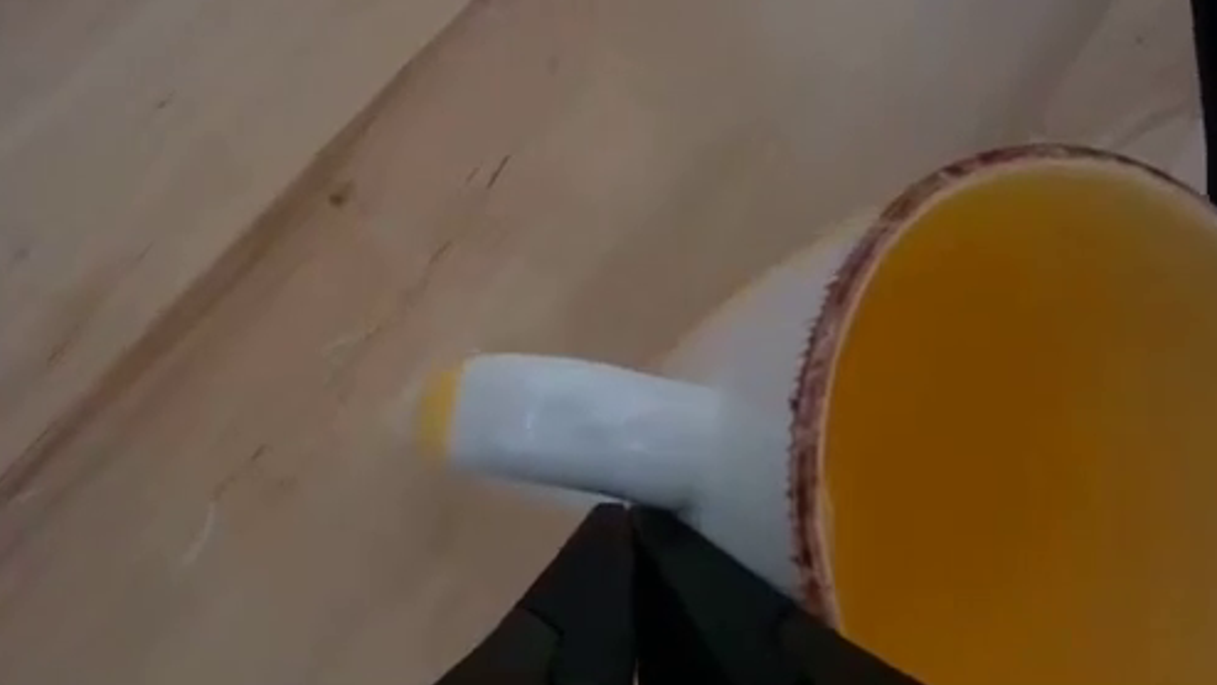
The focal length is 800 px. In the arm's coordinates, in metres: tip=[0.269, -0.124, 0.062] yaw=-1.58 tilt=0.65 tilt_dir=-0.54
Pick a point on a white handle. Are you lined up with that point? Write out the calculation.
White handle: pixel (594, 427)
Going straight down, the gripper lands at: (638, 549)
Error right in the image ≈ -0.012 m
Error up in the image ≈ 0.014 m
Image right, in the arm's axes = (cos(yaw), sin(yaw)) = (cos(-1.58), sin(-1.58)) = (-0.009, -1.000)
Image up, in the arm's axes = (-sin(yaw), cos(yaw)) = (1.000, -0.009)
Move = error right * image right + error up * image up = -0.012 * (-0.009, -1.000) + 0.014 * (1.000, -0.009) = (0.014, 0.012) m
Goal = tip + move = (0.269, -0.124) + (0.014, 0.012) = (0.283, -0.112) m
Length of the move = sqrt(0.014^2 + 0.012^2) = 0.018 m
Lined up (within 0.02 m)? 0.018 < 0.02, so yes
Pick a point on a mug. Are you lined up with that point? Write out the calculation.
Mug: pixel (994, 427)
Going straight down, the gripper lands at: (638, 549)
Error right in the image ≈ 0.055 m
Error up in the image ≈ 0.019 m
Image right, in the arm's axes = (cos(yaw), sin(yaw)) = (cos(-1.58), sin(-1.58)) = (-0.009, -1.000)
Image up, in the arm's axes = (-sin(yaw), cos(yaw)) = (1.000, -0.009)
Move = error right * image right + error up * image up = 0.055 * (-0.009, -1.000) + 0.019 * (1.000, -0.009) = (0.019, -0.055) m
Goal = tip + move = (0.269, -0.124) + (0.019, -0.055) = (0.288, -0.179) m
Length of the move = sqrt(0.019^2 + (-0.055)^2) = 0.058 m
Lined up (within 0.02 m)? 0.058 >= 0.02, so no
